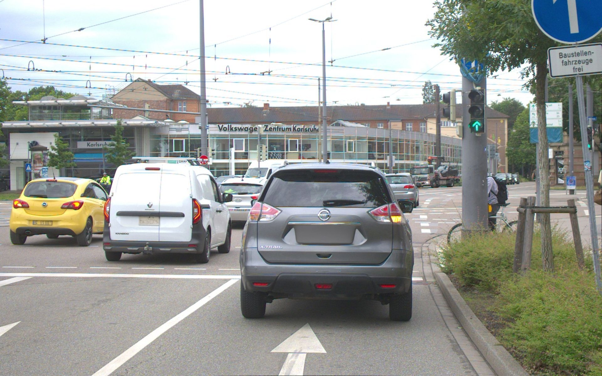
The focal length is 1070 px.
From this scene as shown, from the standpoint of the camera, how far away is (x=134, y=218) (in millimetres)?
18122

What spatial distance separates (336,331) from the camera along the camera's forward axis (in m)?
10.8

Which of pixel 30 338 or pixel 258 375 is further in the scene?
pixel 30 338

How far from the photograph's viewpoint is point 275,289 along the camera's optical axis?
34.1 feet

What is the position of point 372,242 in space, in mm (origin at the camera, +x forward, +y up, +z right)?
(10422, -559, 717)

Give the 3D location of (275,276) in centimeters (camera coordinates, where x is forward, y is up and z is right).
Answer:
(1049, -90, -23)

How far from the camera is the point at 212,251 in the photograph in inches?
738

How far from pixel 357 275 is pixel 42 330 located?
124 inches

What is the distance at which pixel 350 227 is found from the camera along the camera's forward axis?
1037 cm

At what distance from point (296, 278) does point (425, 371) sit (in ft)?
7.01

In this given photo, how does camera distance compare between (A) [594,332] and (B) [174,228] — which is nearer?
(A) [594,332]

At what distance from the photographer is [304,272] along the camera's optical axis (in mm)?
10364

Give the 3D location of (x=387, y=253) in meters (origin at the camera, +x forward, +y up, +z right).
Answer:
(10.39, -0.67, 0.85)

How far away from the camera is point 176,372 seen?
328 inches

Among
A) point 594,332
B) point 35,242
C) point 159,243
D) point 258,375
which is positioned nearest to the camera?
point 594,332

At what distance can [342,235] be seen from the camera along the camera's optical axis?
34.2 ft

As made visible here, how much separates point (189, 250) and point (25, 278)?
3.15 metres

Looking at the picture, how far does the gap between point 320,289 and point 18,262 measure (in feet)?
31.7

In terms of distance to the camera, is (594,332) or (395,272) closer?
(594,332)

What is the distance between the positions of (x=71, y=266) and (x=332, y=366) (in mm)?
9778

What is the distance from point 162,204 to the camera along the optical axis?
18007mm

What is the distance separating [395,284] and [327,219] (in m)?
0.91

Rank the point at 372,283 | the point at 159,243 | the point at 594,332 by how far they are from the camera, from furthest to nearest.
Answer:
the point at 159,243 > the point at 372,283 > the point at 594,332
